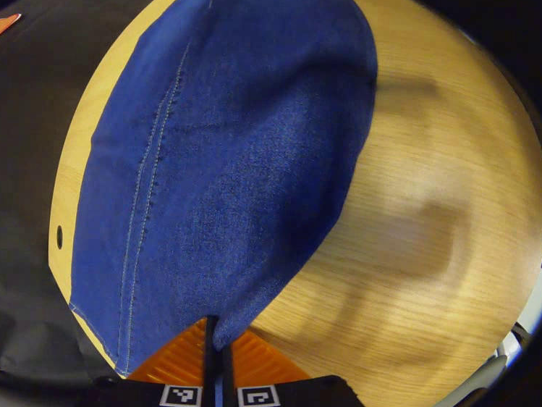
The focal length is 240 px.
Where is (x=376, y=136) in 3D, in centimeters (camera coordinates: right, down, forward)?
(5.7, -4.0, 10.9)

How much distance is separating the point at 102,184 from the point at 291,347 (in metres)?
0.28

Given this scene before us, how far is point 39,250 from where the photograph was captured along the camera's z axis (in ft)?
1.25

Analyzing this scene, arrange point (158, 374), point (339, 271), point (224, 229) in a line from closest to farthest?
point (158, 374)
point (339, 271)
point (224, 229)

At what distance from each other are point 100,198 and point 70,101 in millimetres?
467

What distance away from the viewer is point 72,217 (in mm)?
292

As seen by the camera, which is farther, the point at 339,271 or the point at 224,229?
the point at 224,229

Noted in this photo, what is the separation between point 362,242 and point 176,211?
12.4 cm

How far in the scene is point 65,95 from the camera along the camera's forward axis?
362 millimetres

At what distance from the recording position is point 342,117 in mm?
112

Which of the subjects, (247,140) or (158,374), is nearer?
(158,374)

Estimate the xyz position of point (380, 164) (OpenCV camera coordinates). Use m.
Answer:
(0.056, -0.023, 0.107)

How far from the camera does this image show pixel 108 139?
231 mm

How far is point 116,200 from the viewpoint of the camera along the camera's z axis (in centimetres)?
20.1

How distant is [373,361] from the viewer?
88 millimetres

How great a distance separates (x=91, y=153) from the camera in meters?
0.26

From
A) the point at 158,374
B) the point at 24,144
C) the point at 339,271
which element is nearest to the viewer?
the point at 158,374

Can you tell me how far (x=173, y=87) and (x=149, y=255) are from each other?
0.569 feet

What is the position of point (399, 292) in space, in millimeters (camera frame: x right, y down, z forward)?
(66, 45, 93)

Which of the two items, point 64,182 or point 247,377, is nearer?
point 247,377

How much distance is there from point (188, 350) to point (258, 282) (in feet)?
0.18

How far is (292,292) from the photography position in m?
0.12

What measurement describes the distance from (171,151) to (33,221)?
0.57 metres
